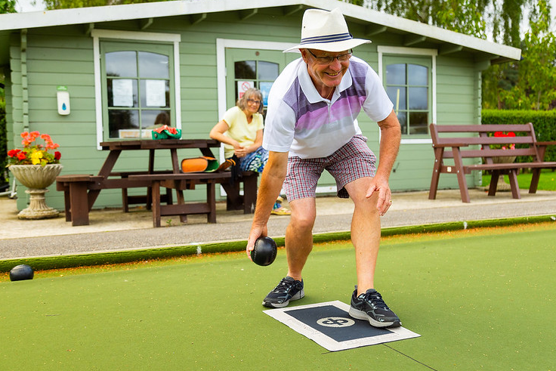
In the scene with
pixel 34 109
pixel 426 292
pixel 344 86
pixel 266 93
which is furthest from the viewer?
pixel 266 93

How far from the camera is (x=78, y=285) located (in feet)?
11.7

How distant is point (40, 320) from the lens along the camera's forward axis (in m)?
2.81

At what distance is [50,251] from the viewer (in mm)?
4374

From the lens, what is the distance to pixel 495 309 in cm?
281

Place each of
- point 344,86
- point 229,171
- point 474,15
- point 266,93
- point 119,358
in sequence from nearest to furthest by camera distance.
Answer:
point 119,358
point 344,86
point 229,171
point 266,93
point 474,15

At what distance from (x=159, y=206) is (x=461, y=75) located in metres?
6.71

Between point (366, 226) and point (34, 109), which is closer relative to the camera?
point (366, 226)

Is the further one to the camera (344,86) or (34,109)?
(34,109)

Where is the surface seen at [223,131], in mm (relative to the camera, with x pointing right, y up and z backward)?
(-623, 619, -6597)

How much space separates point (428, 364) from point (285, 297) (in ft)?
3.42

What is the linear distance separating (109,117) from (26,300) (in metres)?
5.18

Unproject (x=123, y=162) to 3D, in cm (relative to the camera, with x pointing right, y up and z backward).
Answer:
(-217, 33, -815)

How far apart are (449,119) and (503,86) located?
4513cm

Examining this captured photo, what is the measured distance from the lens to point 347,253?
14.6ft

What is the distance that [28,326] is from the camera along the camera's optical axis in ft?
8.89

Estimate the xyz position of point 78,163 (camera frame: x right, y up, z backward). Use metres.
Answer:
(-2.71, 0.30, -7.90)

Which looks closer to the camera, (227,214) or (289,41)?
(227,214)

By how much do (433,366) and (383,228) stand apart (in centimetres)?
311

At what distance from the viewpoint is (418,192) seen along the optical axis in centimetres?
1005

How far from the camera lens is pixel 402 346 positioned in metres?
2.31

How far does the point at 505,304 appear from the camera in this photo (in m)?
2.90

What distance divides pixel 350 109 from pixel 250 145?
4.05 metres
